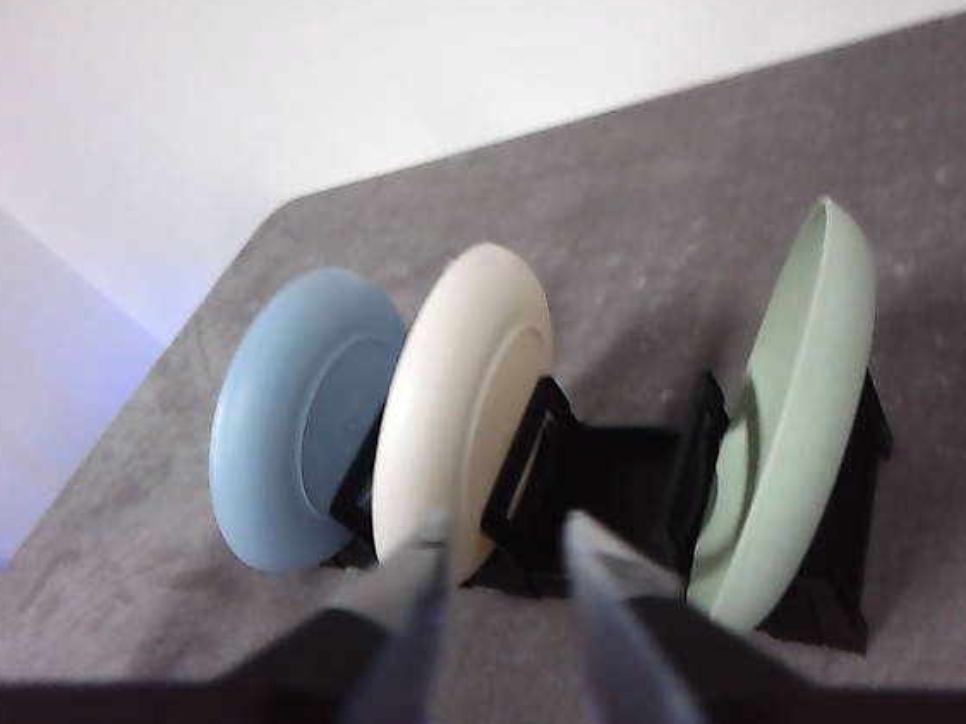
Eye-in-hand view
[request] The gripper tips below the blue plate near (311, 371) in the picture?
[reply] Yes.
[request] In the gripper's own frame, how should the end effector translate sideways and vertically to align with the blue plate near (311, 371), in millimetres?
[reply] In the gripper's frame, pointing the fingers straight at the blue plate near (311, 371) calls for a shift of 121 mm to the left and 91 mm down.
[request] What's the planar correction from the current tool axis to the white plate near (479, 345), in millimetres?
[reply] The gripper should go 14 mm to the left and 42 mm down.
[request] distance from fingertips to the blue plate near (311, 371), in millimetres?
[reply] The blue plate near (311, 371) is 365 mm away.
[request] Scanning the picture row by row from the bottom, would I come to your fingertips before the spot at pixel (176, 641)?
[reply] No.
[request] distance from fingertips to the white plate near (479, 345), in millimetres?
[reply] The white plate near (479, 345) is 239 mm away.
